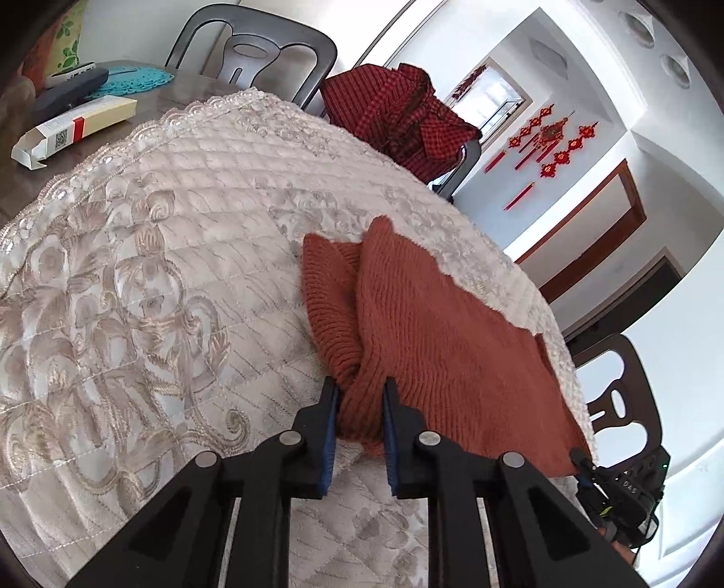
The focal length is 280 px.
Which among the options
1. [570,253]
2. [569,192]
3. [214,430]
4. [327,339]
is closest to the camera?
[214,430]

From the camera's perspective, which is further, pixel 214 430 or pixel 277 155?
pixel 277 155

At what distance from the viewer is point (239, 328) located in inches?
5.09

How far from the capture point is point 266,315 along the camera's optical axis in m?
0.143

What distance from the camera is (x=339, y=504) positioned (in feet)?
0.344

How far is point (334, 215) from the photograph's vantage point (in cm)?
23.8

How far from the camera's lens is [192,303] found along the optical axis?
0.120 meters

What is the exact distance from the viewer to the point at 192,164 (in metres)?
0.172

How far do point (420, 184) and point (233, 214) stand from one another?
0.417 m

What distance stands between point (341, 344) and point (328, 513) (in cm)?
8.1

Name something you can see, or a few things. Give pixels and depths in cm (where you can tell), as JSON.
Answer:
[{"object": "rust knit garment", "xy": [435, 344], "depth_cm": 17.0}, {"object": "white carton", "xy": [73, 125]}]

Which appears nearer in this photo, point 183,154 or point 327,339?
point 327,339

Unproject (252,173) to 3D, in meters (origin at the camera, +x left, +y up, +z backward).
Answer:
(0.091, 0.120, -0.208)

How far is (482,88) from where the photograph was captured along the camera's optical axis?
7.643 ft

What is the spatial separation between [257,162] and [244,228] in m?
0.102

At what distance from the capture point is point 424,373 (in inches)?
5.79

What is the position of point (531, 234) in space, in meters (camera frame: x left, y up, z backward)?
(-1.509, 0.671, -2.004)

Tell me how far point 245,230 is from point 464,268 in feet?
0.934
